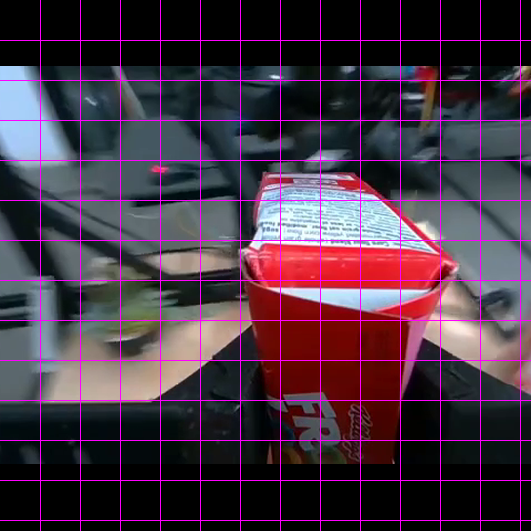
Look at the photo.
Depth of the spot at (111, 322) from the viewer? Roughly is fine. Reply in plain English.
Somewhere near 0.57 meters.
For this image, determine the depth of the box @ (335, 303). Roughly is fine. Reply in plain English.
Looks like 0.06 meters.
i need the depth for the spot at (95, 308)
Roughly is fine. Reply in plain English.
It's 0.58 meters away.
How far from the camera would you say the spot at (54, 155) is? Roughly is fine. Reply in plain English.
Looks like 3.58 meters.
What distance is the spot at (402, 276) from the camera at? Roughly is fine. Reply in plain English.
Close to 0.06 meters.
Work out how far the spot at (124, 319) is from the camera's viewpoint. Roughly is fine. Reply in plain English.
0.58 meters, roughly.
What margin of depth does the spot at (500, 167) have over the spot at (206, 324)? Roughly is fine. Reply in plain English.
Depth difference is 2.57 meters.
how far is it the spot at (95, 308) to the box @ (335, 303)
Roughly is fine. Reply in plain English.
About 0.60 meters apart.
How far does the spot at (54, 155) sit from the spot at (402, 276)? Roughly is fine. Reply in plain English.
~4.21 meters
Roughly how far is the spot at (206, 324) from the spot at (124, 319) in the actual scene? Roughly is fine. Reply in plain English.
About 0.14 meters, straight-line.
